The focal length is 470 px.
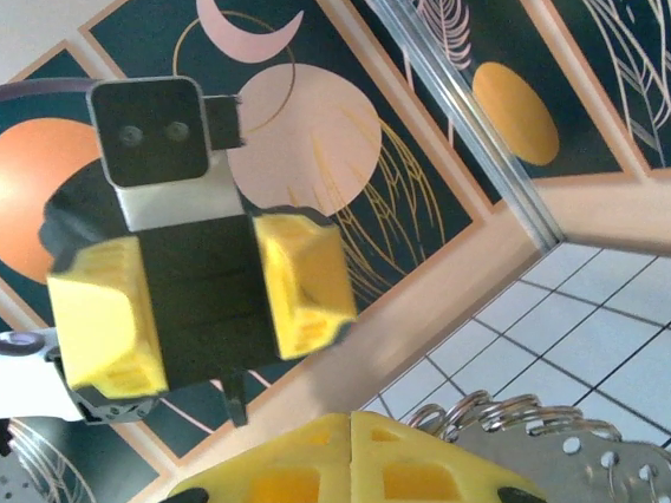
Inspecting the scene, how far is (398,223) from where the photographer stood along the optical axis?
80.3 centimetres

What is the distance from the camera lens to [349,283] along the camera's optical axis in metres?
0.158

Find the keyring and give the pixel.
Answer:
(501,424)

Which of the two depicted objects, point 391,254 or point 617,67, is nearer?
point 617,67

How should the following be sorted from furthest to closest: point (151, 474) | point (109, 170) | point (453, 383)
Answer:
point (151, 474), point (453, 383), point (109, 170)

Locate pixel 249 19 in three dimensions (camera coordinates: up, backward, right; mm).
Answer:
(361, -734, -133)

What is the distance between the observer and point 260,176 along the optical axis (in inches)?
30.06

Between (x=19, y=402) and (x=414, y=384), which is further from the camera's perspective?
(x=414, y=384)

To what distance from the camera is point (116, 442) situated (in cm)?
77.3

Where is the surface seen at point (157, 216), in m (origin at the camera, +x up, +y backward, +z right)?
(0.015, -0.200, -0.076)

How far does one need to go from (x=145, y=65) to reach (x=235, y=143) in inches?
24.27

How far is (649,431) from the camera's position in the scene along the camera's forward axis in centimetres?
39.4

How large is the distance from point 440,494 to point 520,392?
0.530m

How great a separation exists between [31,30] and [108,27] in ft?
0.346

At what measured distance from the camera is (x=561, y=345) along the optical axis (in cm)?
56.4

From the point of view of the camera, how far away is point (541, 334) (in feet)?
1.995

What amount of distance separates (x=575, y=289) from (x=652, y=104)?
10.35 inches

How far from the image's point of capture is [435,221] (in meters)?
0.810
